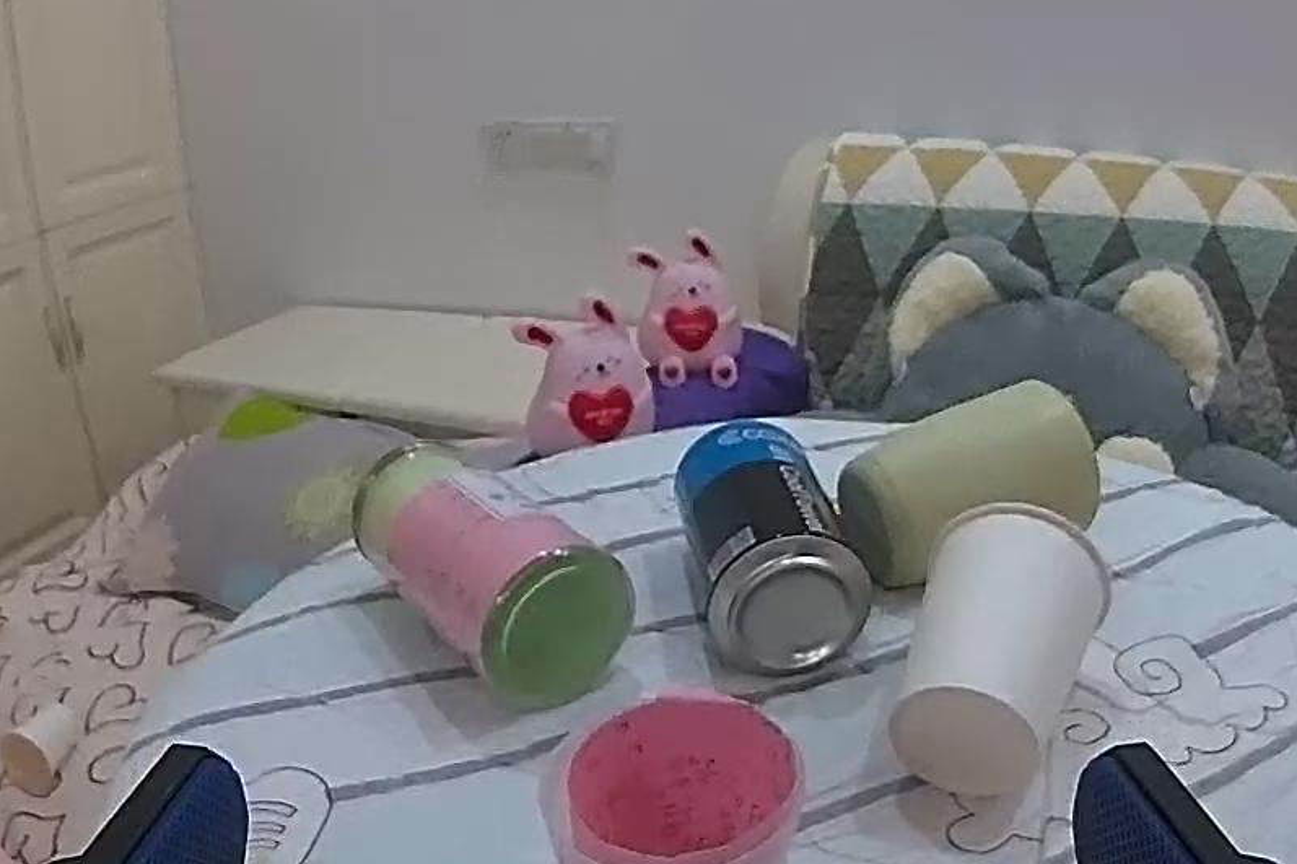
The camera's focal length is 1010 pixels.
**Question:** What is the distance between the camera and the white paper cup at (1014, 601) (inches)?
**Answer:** roughly 12.8 inches

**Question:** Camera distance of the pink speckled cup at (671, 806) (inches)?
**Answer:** roughly 11.3 inches

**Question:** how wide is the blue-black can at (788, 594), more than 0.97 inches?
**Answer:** yes

